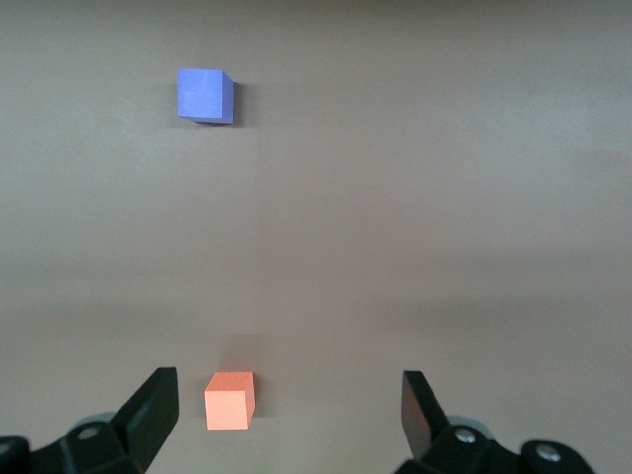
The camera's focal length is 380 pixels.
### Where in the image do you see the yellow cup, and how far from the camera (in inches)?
I can't tell, because I don't see any yellow cup.

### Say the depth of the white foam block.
I can't tell, because I don't see any white foam block.

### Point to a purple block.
(204, 97)

